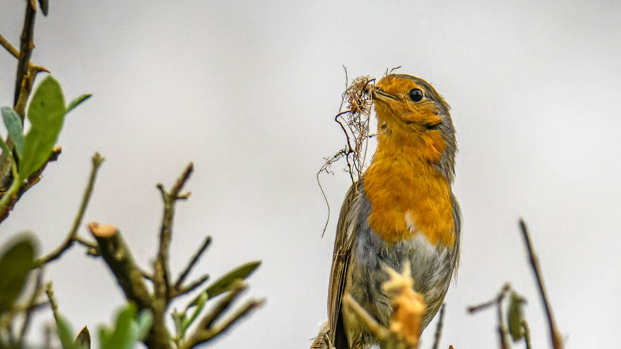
distance camera to the green leaf near (x=42, y=126) = 15.1 inches
estimated depth of the thin twig near (x=549, y=313) = 14.8 inches
depth reading for the spot at (x=49, y=121) = 15.1 inches
the thin twig near (x=549, y=313)–the green leaf near (x=42, y=126) distance = 7.4 inches
